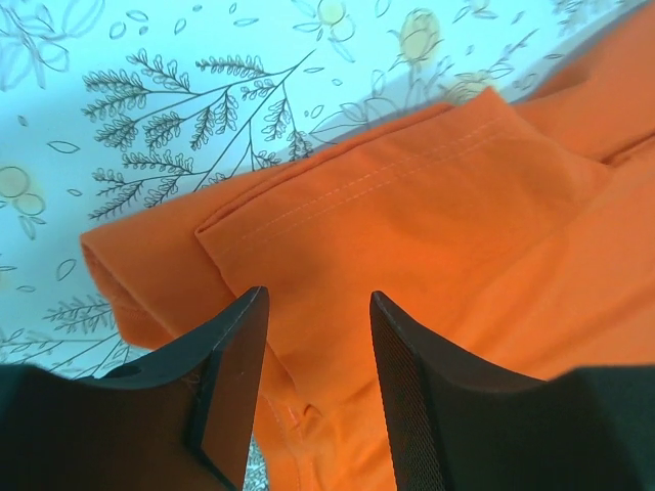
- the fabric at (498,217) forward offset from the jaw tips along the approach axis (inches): 2
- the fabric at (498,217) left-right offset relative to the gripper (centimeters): 8 right
